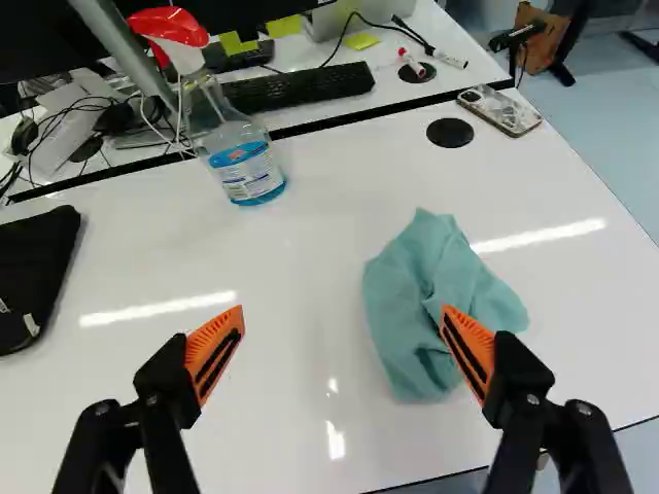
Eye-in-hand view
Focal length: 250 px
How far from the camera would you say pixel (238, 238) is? approximately 41.9cm
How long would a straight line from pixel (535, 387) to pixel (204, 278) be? approximately 41.2cm
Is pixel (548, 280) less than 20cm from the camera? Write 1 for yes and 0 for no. 0
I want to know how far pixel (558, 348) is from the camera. approximately 29.3cm
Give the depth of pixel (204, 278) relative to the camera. approximately 38.8cm
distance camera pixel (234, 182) approximately 39.9cm
